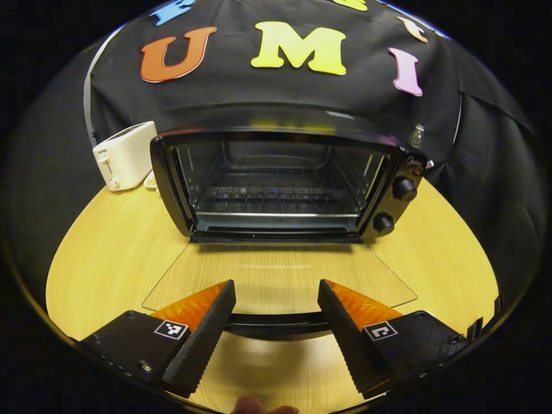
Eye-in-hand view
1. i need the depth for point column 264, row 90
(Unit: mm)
about 488 mm
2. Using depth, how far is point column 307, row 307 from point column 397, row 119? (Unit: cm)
about 77.7 cm
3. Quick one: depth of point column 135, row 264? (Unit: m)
about 0.213 m
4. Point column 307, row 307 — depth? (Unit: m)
about 0.189 m
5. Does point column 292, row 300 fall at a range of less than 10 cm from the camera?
no
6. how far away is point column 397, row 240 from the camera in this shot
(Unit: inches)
about 10.7 in
